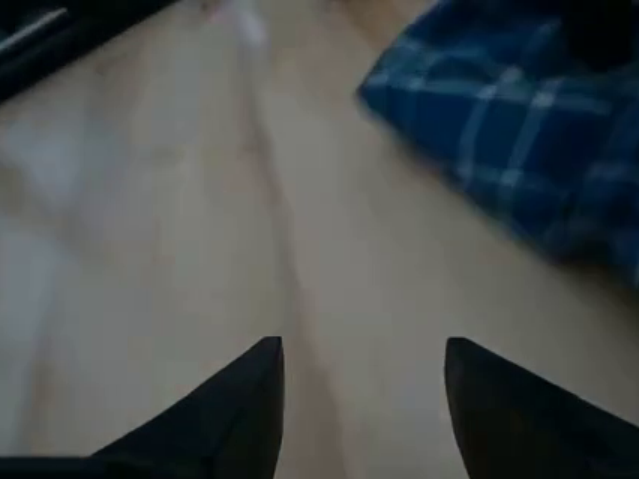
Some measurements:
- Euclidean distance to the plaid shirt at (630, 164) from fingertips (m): 0.09
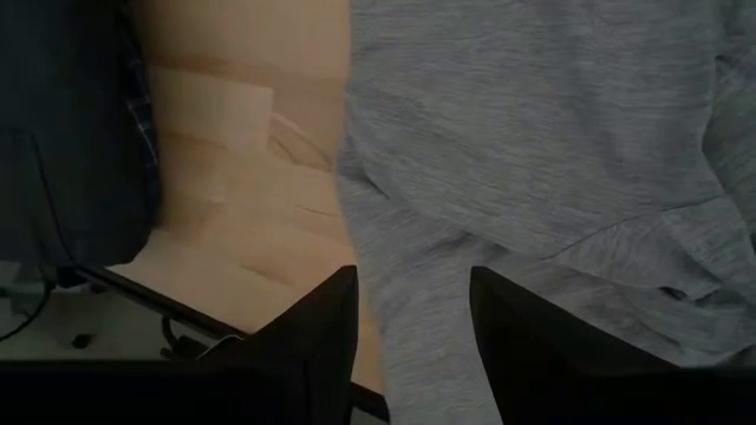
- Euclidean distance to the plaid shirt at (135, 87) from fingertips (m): 0.29
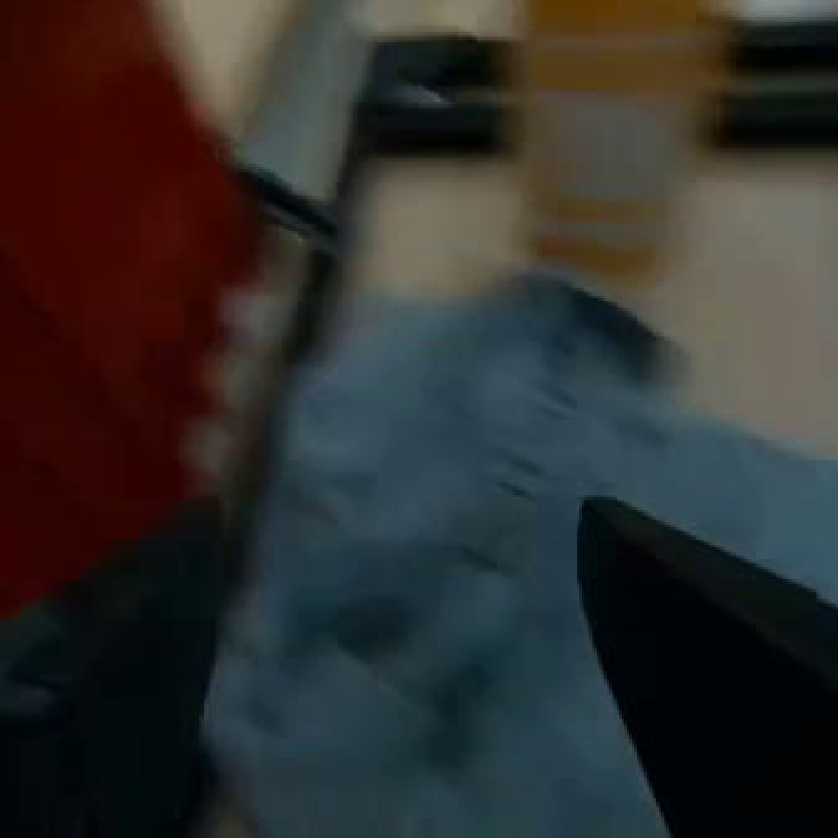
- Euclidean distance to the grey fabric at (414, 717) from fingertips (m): 0.16
